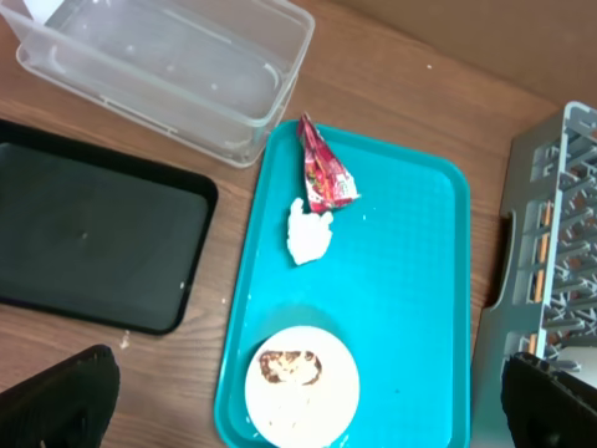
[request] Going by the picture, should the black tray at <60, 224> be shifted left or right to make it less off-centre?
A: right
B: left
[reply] A
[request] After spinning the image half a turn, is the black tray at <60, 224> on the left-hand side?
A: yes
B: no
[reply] B
